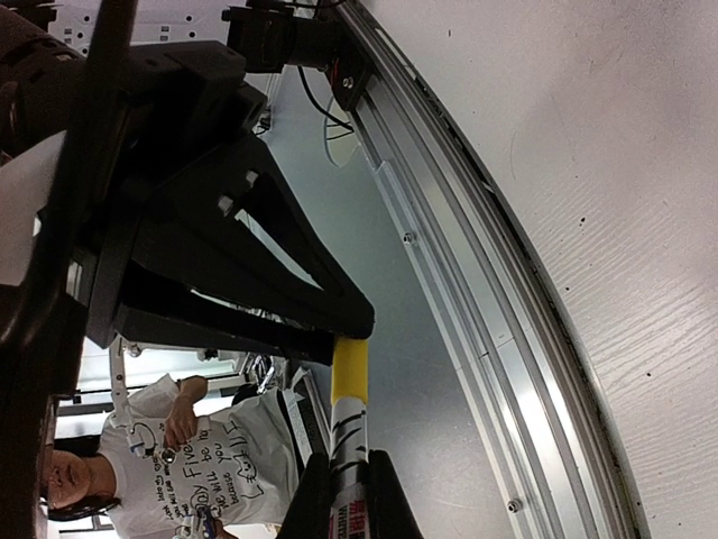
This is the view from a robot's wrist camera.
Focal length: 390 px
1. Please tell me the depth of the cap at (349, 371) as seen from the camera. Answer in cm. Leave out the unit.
11.8
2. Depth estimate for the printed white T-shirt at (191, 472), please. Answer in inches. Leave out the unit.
34.2
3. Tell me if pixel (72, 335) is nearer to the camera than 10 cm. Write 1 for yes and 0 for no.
1
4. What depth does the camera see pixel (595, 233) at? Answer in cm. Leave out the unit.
20.0
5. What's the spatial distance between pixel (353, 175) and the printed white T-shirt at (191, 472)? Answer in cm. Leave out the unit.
88.2
